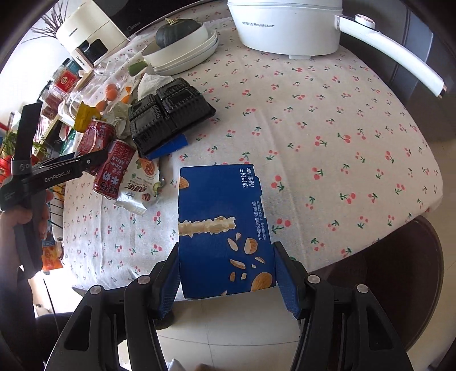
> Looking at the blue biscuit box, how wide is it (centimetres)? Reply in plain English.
About 6 centimetres, judging by the image.
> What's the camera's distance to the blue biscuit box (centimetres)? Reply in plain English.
11 centimetres from the camera.
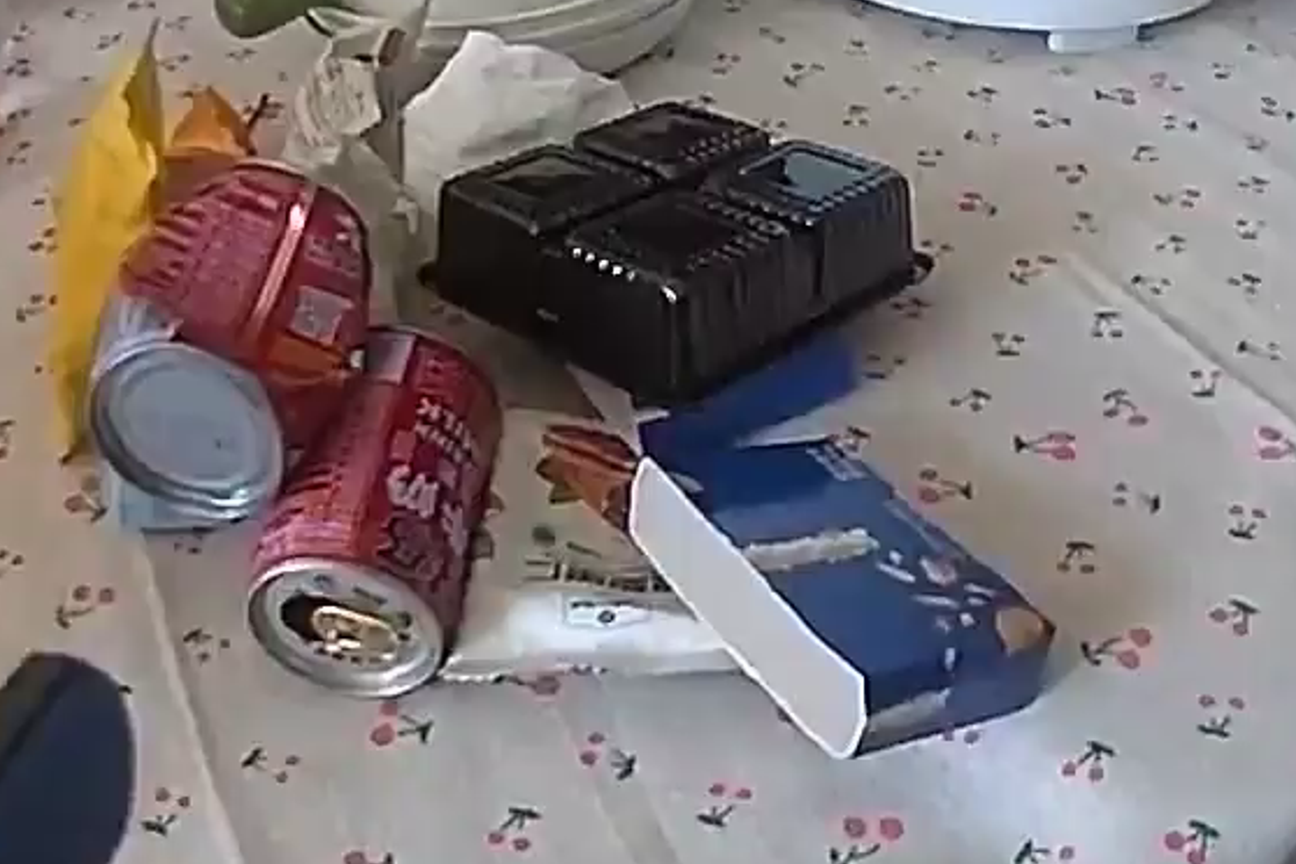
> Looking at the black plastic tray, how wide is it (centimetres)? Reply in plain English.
About 12 centimetres, judging by the image.
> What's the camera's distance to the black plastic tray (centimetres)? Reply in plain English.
39 centimetres from the camera.
